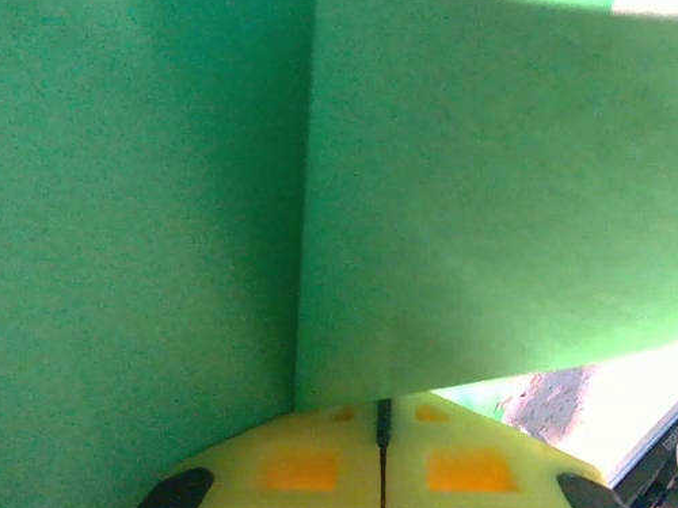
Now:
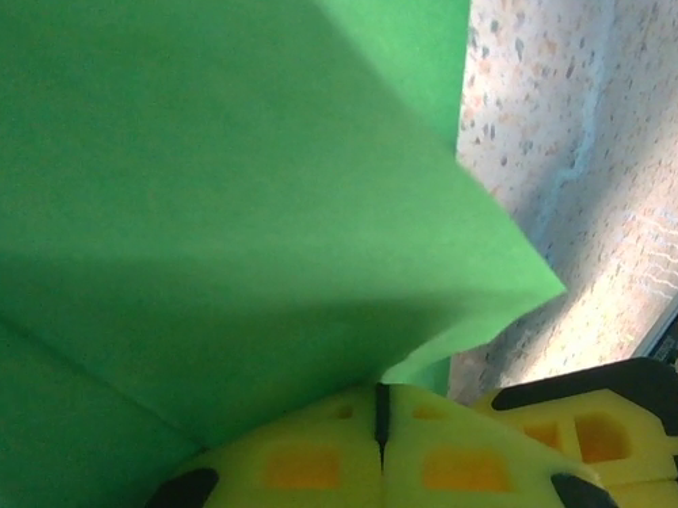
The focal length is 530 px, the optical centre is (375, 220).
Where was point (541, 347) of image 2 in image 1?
[563, 420]
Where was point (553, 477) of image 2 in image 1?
on the gripper
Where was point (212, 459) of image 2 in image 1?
on the gripper
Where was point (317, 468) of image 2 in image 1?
on the gripper
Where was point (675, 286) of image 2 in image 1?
out of view
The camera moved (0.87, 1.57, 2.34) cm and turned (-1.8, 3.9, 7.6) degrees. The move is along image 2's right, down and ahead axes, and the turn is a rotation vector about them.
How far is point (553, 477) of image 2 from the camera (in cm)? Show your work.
Match in image 1: it moves with the camera, so can't triangulate
Estimated depth ≈ 6.1 cm
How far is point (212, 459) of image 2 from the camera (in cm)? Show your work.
Match in image 1: it moves with the camera, so can't triangulate
Estimated depth ≈ 6.5 cm
